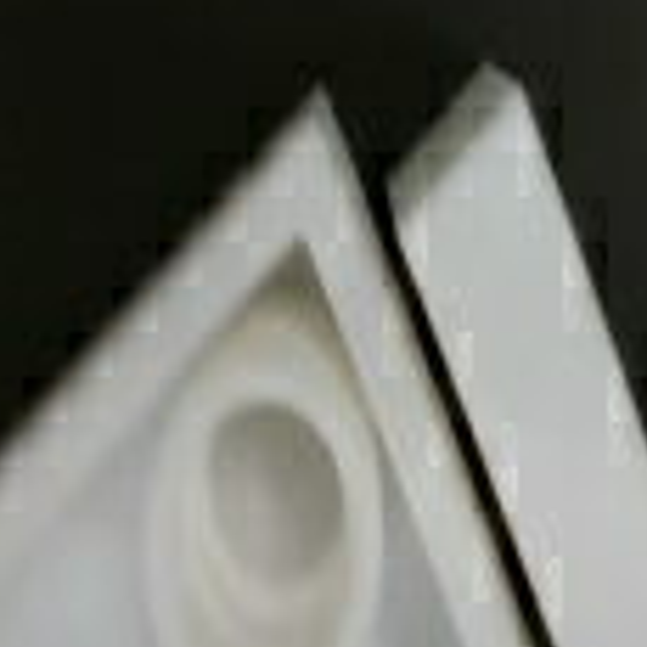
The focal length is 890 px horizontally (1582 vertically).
Input: the depth at the spot at 239,109, in cm?
Output: 15
Input: Depth estimate for the spot at 514,424, please. Report lengths in cm.
Output: 13
Input: Estimate depth: the spot at 244,171. Report lengths in cm.
Output: 15
